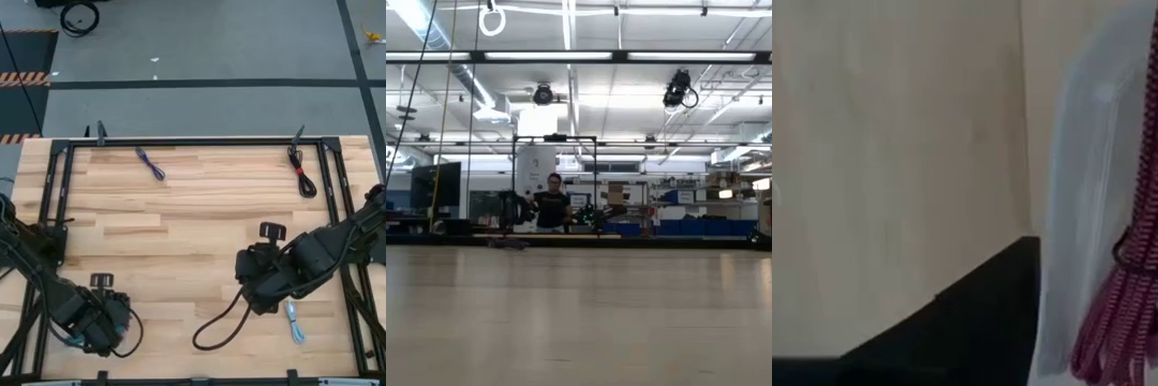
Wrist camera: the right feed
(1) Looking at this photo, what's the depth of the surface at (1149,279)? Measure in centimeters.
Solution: I'd estimate 10.9 cm.
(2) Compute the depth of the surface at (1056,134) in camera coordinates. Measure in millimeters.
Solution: Roughly 185 mm from the viewpoint.
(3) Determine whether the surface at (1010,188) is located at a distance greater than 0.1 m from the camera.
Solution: yes
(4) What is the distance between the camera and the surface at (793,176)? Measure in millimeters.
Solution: Close to 220 mm.
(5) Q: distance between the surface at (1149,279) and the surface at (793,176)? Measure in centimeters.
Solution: The distance is about 15.6 cm.
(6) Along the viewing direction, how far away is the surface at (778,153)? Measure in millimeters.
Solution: 219 mm from the camera.
